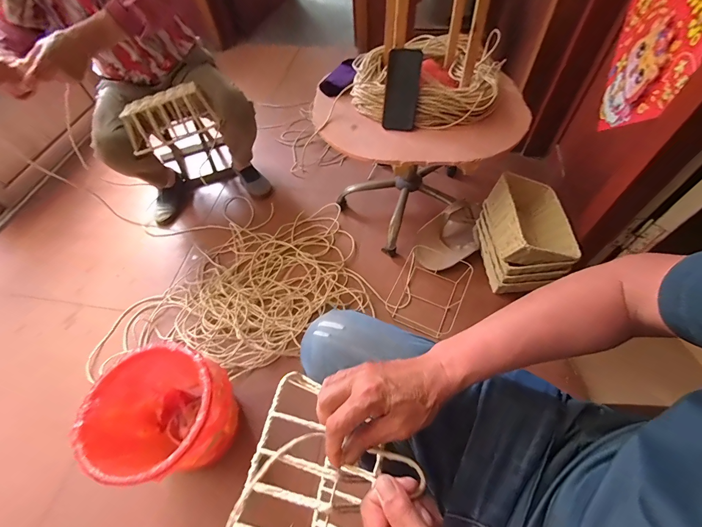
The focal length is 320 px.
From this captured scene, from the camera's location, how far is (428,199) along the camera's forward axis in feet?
3.88

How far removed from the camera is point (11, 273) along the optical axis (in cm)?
114.4

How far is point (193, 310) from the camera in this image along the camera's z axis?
0.99 meters

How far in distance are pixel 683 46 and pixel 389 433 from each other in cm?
92.3

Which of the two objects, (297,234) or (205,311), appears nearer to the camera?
(205,311)

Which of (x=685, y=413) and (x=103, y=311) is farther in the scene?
(x=103, y=311)

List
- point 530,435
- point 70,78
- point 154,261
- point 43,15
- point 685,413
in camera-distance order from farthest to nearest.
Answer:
point 154,261, point 43,15, point 70,78, point 530,435, point 685,413

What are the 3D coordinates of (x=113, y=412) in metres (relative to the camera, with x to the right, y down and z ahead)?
(-0.489, 0.306, 0.665)

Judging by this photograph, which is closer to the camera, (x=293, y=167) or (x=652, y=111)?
(x=652, y=111)

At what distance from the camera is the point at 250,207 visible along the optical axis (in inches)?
48.45

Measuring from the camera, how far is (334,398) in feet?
1.12

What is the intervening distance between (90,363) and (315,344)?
2.896ft

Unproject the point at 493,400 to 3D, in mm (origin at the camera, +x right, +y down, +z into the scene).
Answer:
(176, 170, 399)

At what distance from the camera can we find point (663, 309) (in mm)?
303

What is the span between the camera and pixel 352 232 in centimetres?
113.7

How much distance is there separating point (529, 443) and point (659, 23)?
93.5cm

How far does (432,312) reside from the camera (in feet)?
3.16

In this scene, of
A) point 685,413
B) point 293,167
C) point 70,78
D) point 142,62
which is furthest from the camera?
point 293,167

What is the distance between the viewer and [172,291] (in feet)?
3.38

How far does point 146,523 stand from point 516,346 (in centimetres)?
97.8

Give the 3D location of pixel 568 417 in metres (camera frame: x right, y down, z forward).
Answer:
(0.257, 0.181, 0.381)

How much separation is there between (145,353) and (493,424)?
0.66 m

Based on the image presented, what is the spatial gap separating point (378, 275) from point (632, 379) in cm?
66.2
